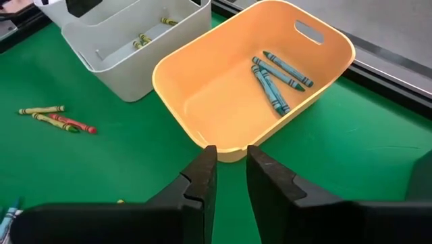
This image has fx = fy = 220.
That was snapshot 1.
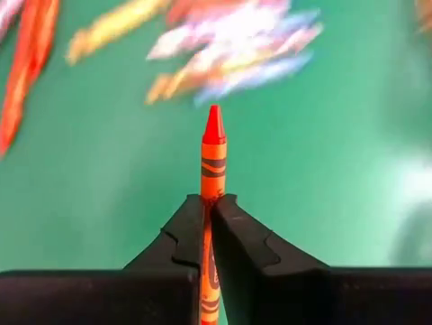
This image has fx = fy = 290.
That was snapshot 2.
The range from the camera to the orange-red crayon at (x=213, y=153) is 10cm.
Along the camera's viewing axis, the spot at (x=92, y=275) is 3cm out.
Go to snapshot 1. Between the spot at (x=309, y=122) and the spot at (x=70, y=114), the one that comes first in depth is the spot at (x=309, y=122).
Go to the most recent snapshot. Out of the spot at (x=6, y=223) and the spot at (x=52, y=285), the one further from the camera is the spot at (x=6, y=223).
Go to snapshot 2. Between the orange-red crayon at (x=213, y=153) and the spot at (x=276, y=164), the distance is 11cm.
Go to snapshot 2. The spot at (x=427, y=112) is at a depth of 24cm.
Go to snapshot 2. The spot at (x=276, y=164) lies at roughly 20cm from the camera.
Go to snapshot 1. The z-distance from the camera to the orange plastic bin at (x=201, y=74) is 30cm.
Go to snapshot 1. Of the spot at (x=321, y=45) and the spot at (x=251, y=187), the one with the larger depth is the spot at (x=321, y=45).
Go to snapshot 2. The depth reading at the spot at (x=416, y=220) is 22cm.
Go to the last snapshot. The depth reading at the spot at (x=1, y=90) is 15cm.
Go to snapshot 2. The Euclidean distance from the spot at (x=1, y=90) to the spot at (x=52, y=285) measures 17cm.
